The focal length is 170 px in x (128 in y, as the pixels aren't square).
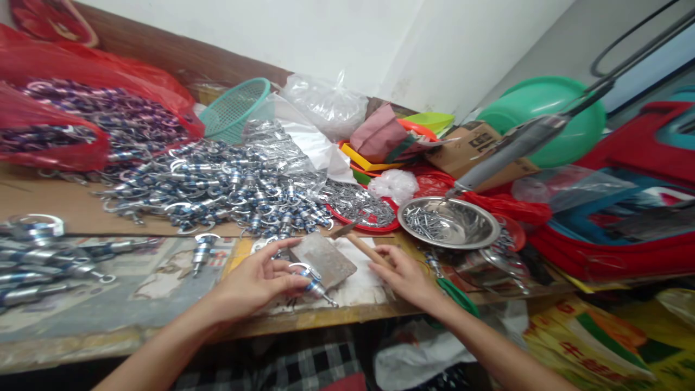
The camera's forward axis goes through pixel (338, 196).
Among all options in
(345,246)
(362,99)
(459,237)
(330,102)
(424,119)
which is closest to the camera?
(345,246)

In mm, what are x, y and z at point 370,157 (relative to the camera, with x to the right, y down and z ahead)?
(99, -160, 529)

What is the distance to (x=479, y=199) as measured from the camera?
1.658 ft

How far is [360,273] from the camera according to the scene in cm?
31.0

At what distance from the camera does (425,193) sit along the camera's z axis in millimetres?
532

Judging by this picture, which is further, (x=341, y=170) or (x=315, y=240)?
(x=341, y=170)

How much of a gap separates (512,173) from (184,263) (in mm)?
772

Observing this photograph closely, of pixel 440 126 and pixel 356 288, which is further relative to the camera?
pixel 440 126

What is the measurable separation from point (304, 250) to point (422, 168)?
0.533 meters

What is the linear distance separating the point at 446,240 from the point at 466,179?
238mm

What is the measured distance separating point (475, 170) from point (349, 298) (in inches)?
13.53

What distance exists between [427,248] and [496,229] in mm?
149

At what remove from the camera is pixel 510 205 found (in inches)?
18.56

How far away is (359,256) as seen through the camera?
33.7cm

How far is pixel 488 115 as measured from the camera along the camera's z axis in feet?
1.573

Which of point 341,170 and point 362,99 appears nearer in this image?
point 341,170

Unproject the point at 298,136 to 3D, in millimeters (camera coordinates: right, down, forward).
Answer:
(-104, -208, 444)

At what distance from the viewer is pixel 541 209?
0.450m

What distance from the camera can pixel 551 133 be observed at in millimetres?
226

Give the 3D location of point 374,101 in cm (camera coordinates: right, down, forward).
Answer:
(14.1, -50.2, 68.0)

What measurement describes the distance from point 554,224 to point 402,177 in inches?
17.72

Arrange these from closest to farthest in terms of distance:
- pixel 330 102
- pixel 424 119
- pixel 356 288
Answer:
1. pixel 356 288
2. pixel 330 102
3. pixel 424 119

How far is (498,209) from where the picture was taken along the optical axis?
492 millimetres
